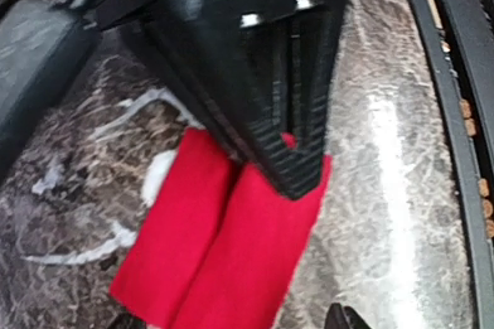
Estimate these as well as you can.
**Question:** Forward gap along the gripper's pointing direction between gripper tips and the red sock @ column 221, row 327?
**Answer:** 0.8 inches

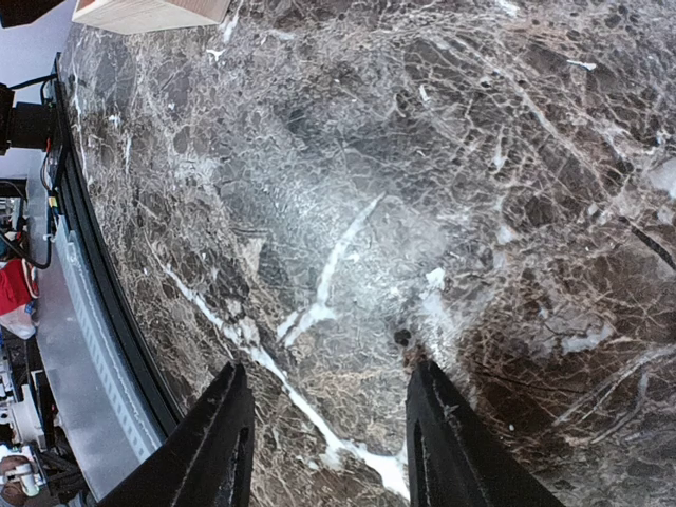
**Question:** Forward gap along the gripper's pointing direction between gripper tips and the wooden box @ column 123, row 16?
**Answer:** 6.4 inches

